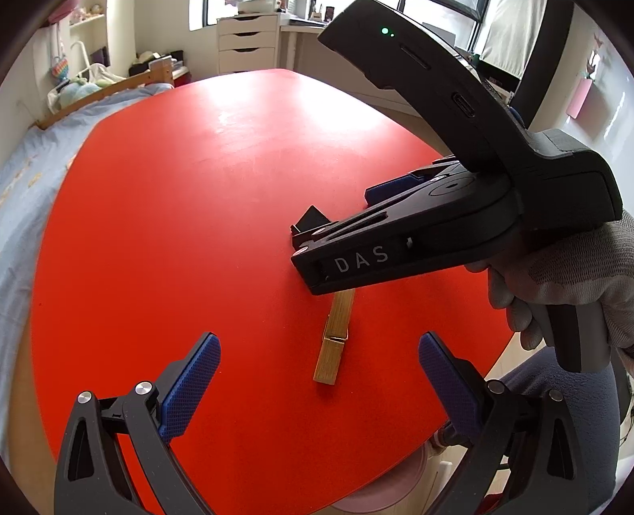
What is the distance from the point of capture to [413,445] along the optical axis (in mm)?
104

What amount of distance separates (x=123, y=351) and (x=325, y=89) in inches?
20.45

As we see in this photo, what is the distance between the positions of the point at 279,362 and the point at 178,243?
11.7 centimetres

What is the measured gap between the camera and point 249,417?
10.9 centimetres

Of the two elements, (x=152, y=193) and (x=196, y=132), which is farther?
(x=196, y=132)

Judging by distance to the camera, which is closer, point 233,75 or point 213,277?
point 213,277

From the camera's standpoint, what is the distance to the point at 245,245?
17.4 centimetres

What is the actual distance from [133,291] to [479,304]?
26.5 cm

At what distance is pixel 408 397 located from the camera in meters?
0.122

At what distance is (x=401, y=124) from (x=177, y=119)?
167.1 cm

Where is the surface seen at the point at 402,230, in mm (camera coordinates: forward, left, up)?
(69, -25, 8)

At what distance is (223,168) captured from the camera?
0.740ft

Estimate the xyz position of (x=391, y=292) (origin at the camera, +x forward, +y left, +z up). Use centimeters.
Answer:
(16.3, -5.1, -2.4)

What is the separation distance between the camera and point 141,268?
15.2 cm

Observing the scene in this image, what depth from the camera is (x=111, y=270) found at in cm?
14.7

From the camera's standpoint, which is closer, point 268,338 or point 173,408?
point 173,408

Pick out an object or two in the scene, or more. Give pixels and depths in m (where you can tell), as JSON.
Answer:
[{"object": "wooden clothespin", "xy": [335, 342], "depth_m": 0.133}, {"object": "pink trash bin", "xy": [373, 502]}]

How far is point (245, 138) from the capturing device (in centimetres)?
26.5
